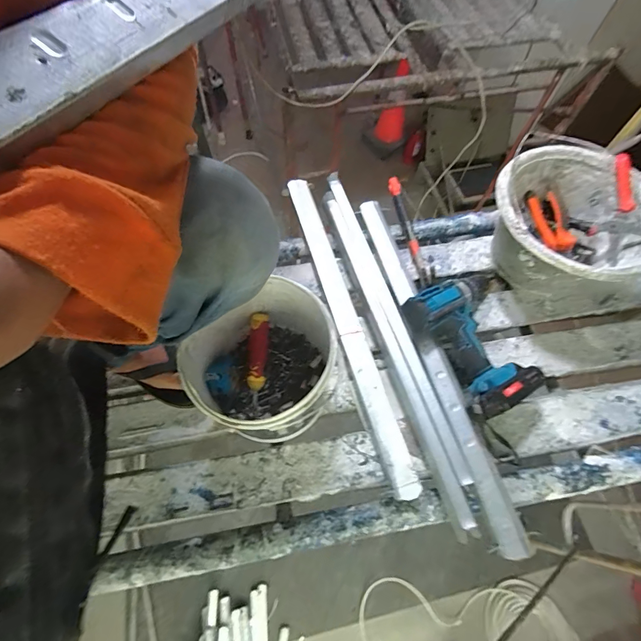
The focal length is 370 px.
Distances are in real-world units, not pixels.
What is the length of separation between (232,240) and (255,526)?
439mm

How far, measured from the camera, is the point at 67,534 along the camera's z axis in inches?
8.74

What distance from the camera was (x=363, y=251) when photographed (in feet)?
2.194

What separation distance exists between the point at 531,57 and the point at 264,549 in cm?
175.0

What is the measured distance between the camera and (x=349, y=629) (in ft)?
6.311

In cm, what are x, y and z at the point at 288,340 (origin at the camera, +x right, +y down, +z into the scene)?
(-5.4, 3.0, 60.6)

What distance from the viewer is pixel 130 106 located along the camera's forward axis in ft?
0.621

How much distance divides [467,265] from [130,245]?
0.647 metres

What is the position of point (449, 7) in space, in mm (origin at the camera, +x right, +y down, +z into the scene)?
(525, -1276, 1430)

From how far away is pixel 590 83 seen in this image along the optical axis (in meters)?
1.405

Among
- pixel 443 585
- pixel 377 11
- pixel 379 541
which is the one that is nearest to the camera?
pixel 377 11

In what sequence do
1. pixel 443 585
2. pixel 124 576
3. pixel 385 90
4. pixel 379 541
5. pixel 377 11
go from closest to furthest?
pixel 124 576 < pixel 385 90 < pixel 377 11 < pixel 443 585 < pixel 379 541

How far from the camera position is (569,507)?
1762mm

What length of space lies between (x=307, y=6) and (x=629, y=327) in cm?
157.8

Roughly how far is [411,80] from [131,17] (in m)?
1.300

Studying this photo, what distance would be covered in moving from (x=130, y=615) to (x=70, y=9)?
8.330 ft

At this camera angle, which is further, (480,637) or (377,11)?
(480,637)

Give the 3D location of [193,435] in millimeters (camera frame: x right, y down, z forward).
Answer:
(-193, 171, 572)

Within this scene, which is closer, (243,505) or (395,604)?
(243,505)

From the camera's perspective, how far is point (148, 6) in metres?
0.191

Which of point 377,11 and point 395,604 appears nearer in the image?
point 377,11

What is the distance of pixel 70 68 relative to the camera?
158 millimetres

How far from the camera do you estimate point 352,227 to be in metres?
0.686
